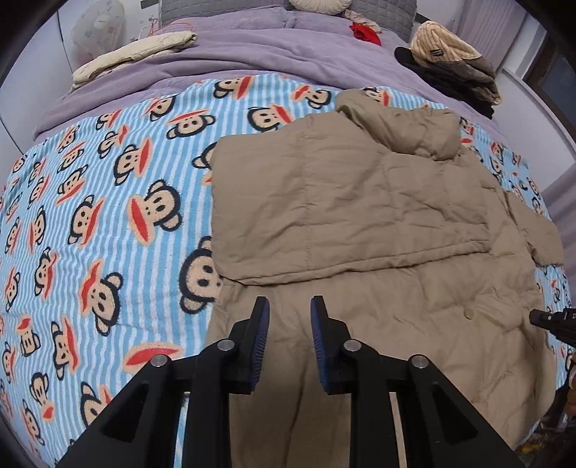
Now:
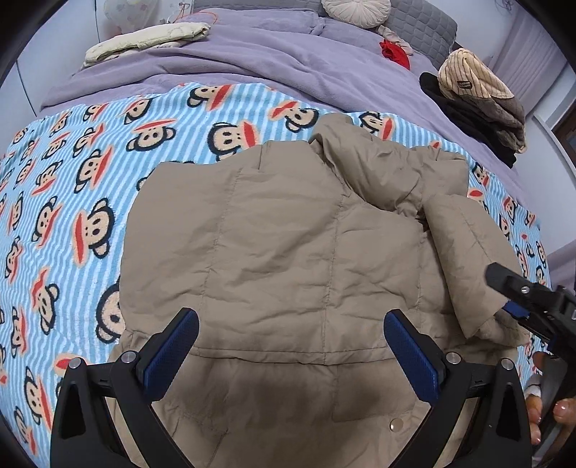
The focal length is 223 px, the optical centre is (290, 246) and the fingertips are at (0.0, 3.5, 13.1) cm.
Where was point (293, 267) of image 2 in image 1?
[365, 195]
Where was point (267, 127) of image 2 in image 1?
[294, 107]
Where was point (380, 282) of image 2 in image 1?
[424, 201]
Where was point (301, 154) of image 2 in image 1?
[339, 120]
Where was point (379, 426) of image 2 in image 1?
[460, 313]
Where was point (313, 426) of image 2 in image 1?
[416, 318]
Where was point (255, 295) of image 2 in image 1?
[349, 215]
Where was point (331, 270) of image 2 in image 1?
[389, 196]
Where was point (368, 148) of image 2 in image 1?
[385, 112]
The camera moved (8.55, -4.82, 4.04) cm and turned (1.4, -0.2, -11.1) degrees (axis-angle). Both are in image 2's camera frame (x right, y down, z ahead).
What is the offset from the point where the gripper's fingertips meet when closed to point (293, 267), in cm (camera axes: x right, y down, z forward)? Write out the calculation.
Same point in image 1: (365, 195)
Lens distortion: too large to triangulate
Depth ≈ 17.8 cm
Right of the camera = (x - centre x) * depth / focal length = (293 - 290) * 17.8 / 223 = 0.2 cm
Down from the camera = (y - centre y) * depth / focal length = (267 - 246) * 17.8 / 223 = 1.7 cm
Offset = (right, down, depth) - fingertips = (0.2, 1.7, 17.8) - (0.0, 3.5, 13.1) = (0.2, -1.8, 4.7) cm
Between the fingers? no
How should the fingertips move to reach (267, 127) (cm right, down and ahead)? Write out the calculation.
Same point in image 1: (294, 107)
Lens distortion: too large to triangulate
Depth ≈ 28.7 cm
Right of the camera ≈ -3.3 cm
Down from the camera ≈ -17.0 cm
Offset = (right, down, depth) - fingertips = (-3.3, -17.0, 28.7) - (0.0, 3.5, 13.1) = (-3.3, -20.5, 15.6) cm
Between the fingers? no
